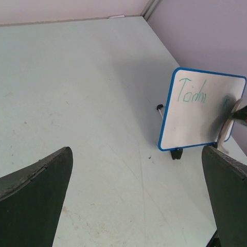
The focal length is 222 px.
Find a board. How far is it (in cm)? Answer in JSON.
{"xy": [196, 115], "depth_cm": 59.0}
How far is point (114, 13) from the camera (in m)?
0.756
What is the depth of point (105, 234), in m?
0.425
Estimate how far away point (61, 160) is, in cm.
12.6
